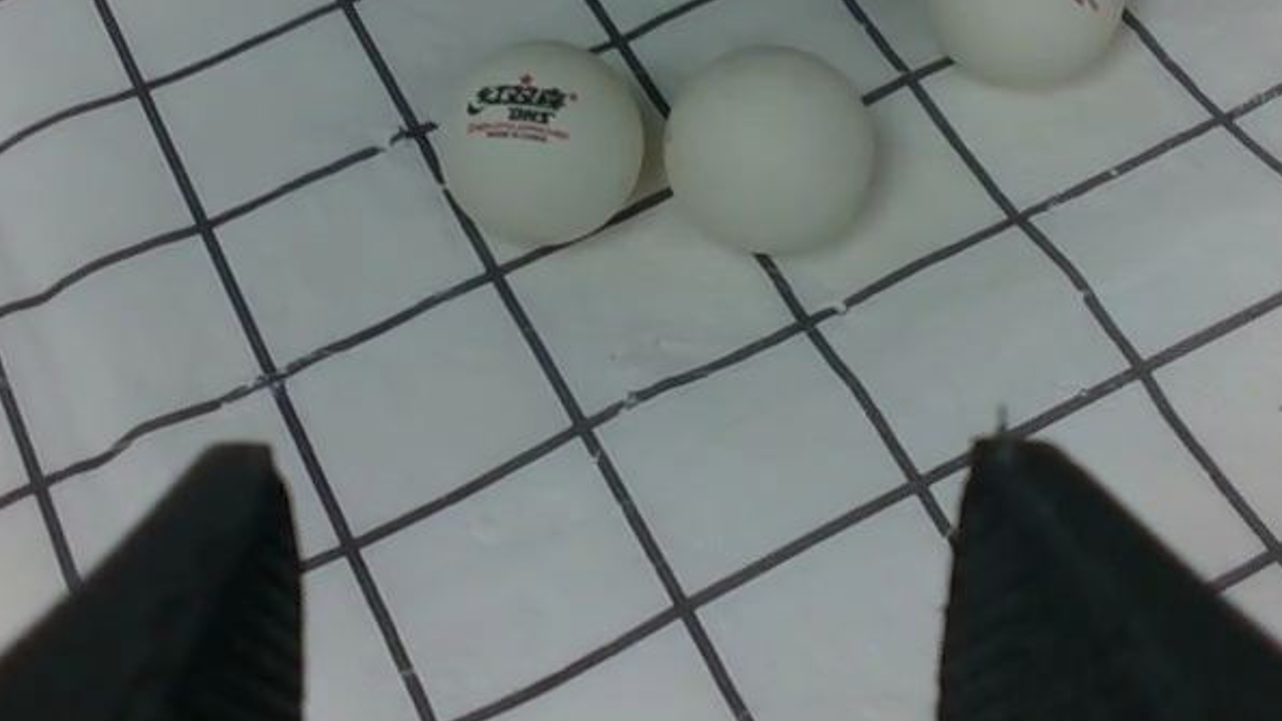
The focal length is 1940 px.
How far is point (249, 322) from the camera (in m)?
0.379
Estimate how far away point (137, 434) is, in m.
0.367
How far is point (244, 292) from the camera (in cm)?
38.3
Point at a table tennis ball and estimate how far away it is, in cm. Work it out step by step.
Location: (767, 126)
Endpoints: (665, 150), (877, 150)
Size in pixels = 877 - 665 = 212 px
True size: about 3.9 cm
Depth = focal length * true size / size in pixels = 1940 * 3.9 / 212 = 35.7 cm
